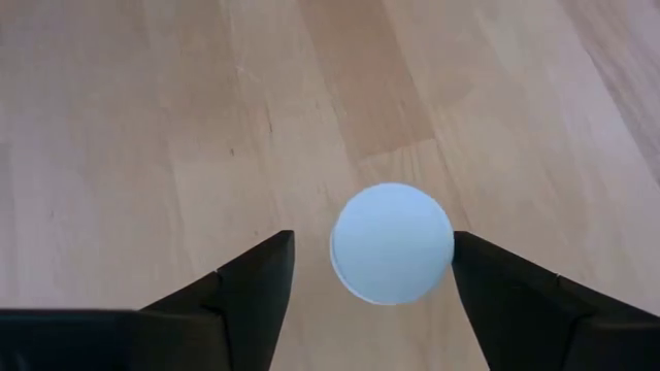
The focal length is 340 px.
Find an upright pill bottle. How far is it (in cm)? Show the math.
Position in the image: (392, 244)
Edge pixels: (356, 296), (425, 192)
Size in pixels = √((425 − 356)² + (296 − 192)²) = 125 px
Actual size ≈ 3.7 cm
Distance from the camera = focal length × actual size ÷ size in pixels = 340 × 3.7 ÷ 125 = 10.1 cm
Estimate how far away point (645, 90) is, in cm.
17.5
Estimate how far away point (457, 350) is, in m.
0.153
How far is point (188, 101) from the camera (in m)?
0.191
